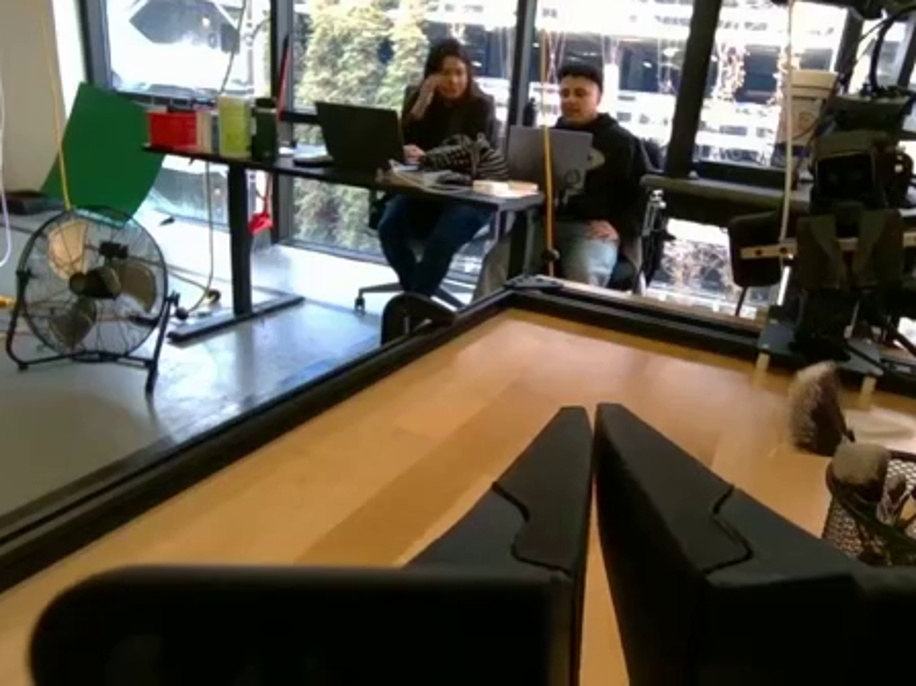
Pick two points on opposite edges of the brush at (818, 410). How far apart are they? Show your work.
True span ≈ 4.2 cm
Opposite edges: (790, 418), (839, 405)
Span in the image = sqrt((839 - 790)^2 + (418 - 405)^2) = 51 px
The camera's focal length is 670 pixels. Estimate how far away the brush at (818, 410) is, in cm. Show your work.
Depth = focal length * true span / span in the image = 670 * 4.2 / 51 = 55.2 cm
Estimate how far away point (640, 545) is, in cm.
8.0
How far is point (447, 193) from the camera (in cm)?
218.3
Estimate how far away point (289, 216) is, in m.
4.009
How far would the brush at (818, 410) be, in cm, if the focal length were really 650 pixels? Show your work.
Depth = focal length * true span / span in the image = 650 * 4.2 / 51 = 53.5 cm
